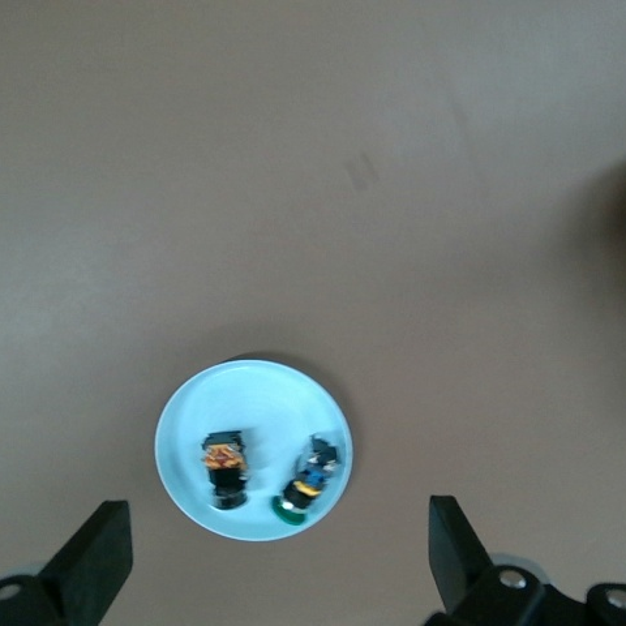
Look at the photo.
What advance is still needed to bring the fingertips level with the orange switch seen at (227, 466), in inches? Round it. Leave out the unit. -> 12
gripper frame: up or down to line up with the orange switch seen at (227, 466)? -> down
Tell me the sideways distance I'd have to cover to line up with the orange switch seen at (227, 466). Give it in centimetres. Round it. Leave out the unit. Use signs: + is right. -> -7
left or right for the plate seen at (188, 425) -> left
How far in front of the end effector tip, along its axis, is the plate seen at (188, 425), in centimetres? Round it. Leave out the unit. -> 32
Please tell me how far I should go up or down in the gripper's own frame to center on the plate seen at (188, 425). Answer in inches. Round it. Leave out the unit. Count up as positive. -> -3
